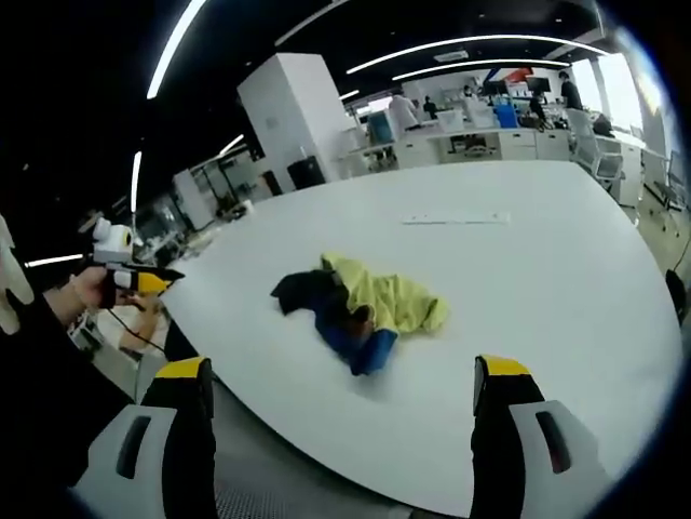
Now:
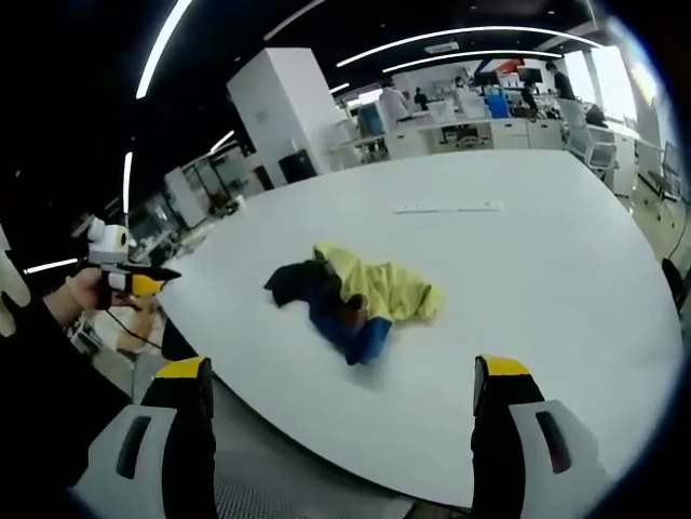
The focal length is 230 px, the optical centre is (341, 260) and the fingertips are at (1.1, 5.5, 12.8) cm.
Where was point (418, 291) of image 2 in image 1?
[424, 304]
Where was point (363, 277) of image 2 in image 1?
[370, 288]
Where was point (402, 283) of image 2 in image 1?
[408, 296]
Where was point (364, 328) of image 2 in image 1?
[370, 339]
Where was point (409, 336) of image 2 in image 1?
[414, 348]
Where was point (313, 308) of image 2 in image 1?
[319, 317]
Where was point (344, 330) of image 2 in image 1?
[350, 340]
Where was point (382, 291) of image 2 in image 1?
[389, 303]
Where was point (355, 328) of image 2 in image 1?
[361, 339]
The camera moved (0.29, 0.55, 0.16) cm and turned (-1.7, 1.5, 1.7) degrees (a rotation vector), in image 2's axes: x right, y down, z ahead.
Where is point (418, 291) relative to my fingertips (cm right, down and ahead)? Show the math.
Match in image 1: (424, 304)
Lens distortion: small
With the camera's turn undone = (424, 304) rotated by (1.7, -1.5, -1.7) degrees = (418, 294)
Shift in y = 294 - 291 = 3 px, too small to triangulate
Depth ~ 31.8 cm
Right of the camera ~ 11.2 cm
Down from the camera ~ 4.4 cm
Offset = (right, down, depth) - fingertips = (11.2, 4.4, 31.8) - (1.1, 5.5, 12.8) = (10.1, -1.1, 19.0) cm
Is that point where the fingertips would close? no
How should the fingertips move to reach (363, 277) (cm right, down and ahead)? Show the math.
Match in image 1: (370, 288)
Lens distortion: small
With the camera's turn undone = (370, 288) rotated by (1.7, -1.5, -1.7) degrees = (365, 280)
Shift in y = 280 - 277 = 3 px, too small to triangulate
Depth ~ 38.9 cm
Right of the camera = (x - centre x) * depth / focal length = (363 - 341) * 38.9 / 230 = 3.7 cm
Down from the camera = (y - centre y) * depth / focal length = (277 - 260) * 38.9 / 230 = 2.9 cm
Offset = (right, down, depth) - fingertips = (3.7, 2.9, 38.9) - (1.1, 5.5, 12.8) = (2.6, -2.6, 26.1) cm
Is that point where the fingertips would close? no
